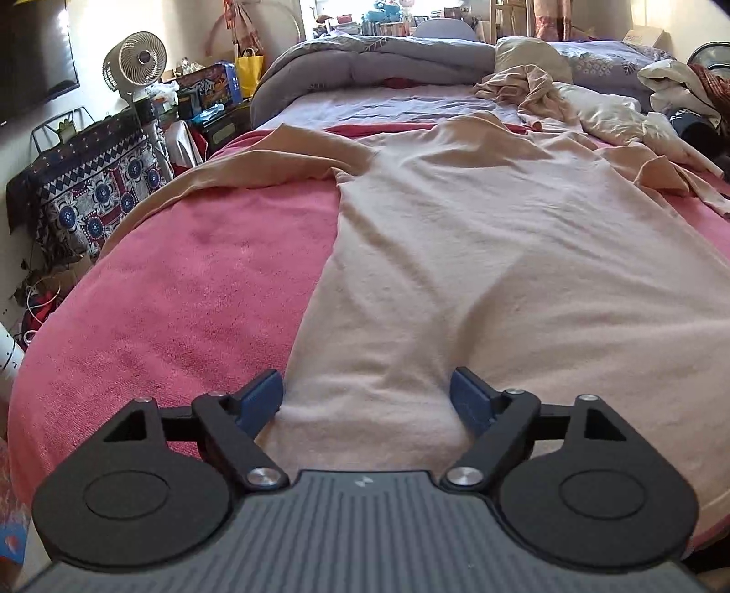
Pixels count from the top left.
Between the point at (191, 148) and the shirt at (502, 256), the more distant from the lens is the point at (191, 148).
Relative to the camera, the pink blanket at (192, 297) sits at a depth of 205 mm.
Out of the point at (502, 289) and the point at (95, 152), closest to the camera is the point at (502, 289).
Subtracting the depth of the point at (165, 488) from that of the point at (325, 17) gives 2085 mm.
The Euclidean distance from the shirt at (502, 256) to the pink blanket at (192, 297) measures 203 mm.
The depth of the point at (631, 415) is 114 mm.
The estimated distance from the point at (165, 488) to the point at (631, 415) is 173 mm.
